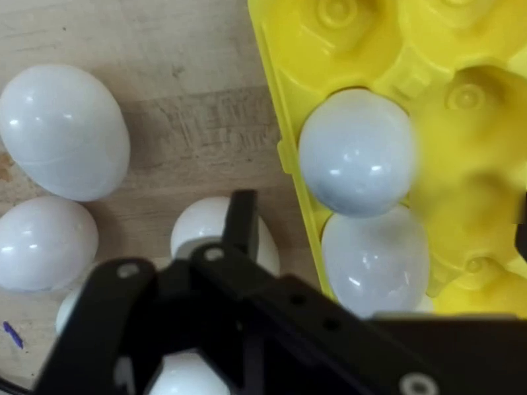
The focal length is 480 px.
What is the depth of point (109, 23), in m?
0.200
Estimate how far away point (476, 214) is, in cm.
21.9
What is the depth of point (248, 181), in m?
0.236
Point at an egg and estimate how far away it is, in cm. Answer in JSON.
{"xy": [377, 260], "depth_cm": 18.6}
